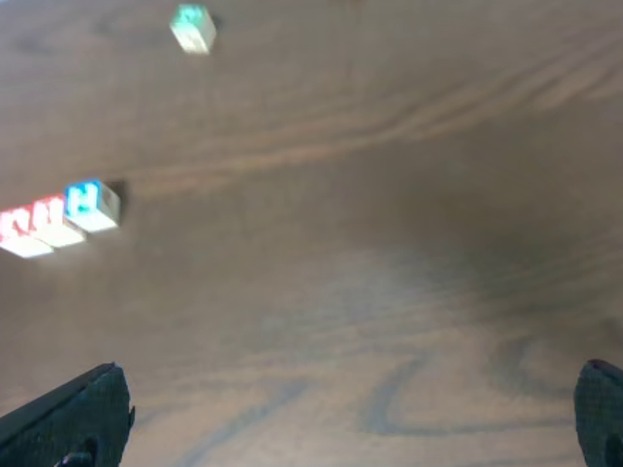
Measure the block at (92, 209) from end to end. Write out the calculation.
True size ≈ 4.5 cm
Opposite edges: (92, 180), (92, 232)
Size in the image = 232 - 180 = 52 px
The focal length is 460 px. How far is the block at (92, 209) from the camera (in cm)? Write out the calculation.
Depth = focal length * true size / size in the image = 460 * 4.5 / 52 = 39.8 cm
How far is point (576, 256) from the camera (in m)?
0.333
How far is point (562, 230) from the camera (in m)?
0.343
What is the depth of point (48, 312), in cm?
37.4
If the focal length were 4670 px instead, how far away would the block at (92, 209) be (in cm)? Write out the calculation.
Depth = focal length * true size / size in the image = 4670 * 4.5 / 52 = 404.1 cm
